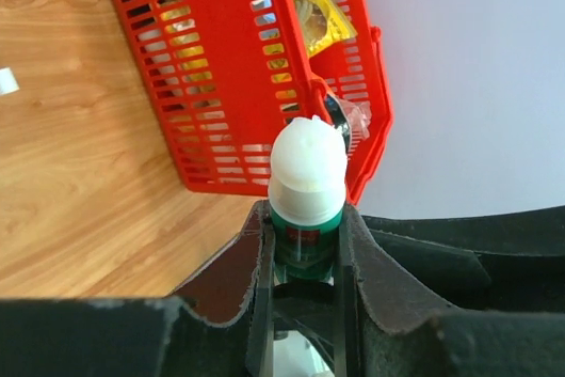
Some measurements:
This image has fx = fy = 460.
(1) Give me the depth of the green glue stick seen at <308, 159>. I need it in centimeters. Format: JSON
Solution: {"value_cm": 9.9}
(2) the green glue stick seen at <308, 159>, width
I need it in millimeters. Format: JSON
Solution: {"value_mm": 18}
